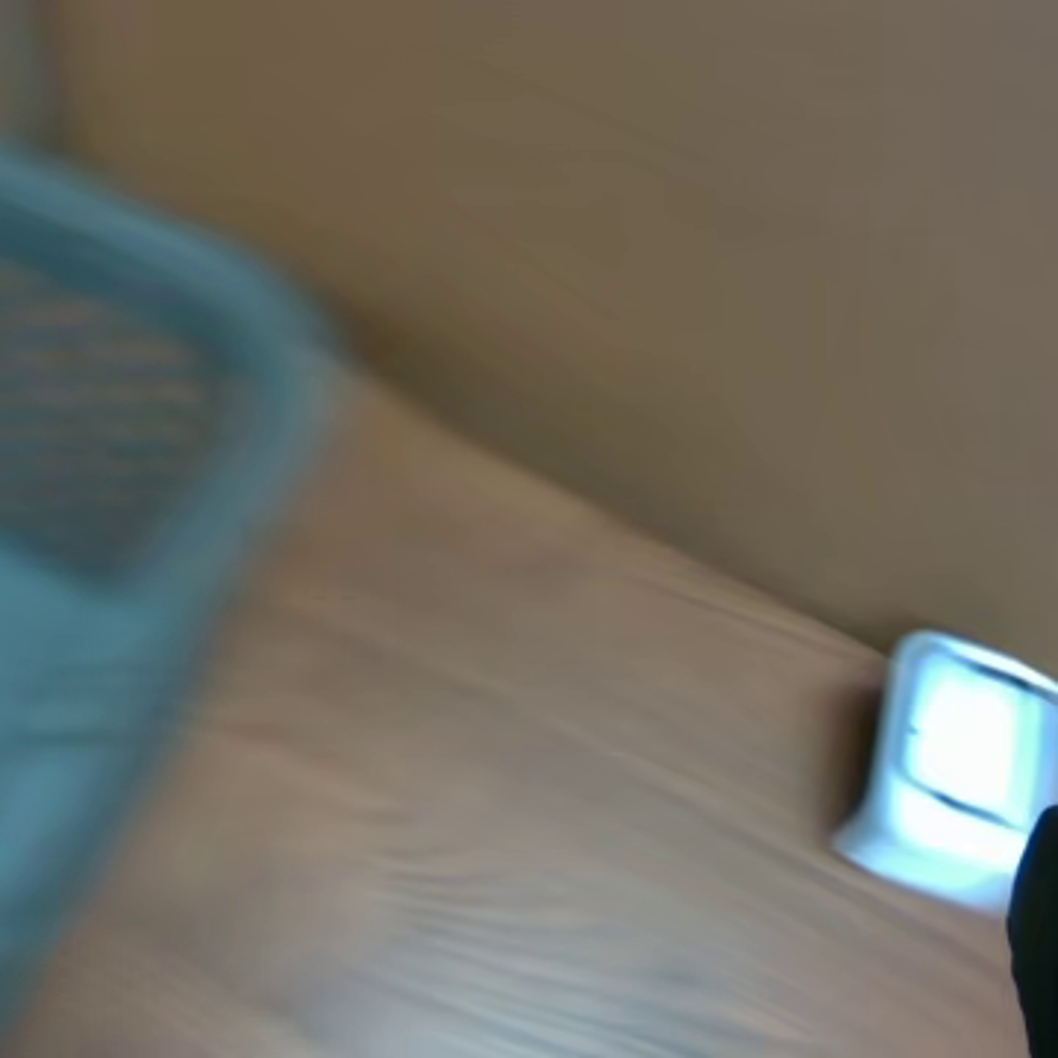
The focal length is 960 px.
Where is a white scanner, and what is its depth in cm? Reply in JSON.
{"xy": [965, 768], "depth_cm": 51.4}
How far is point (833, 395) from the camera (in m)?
0.526
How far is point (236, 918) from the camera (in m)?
0.476
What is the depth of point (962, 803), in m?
0.510
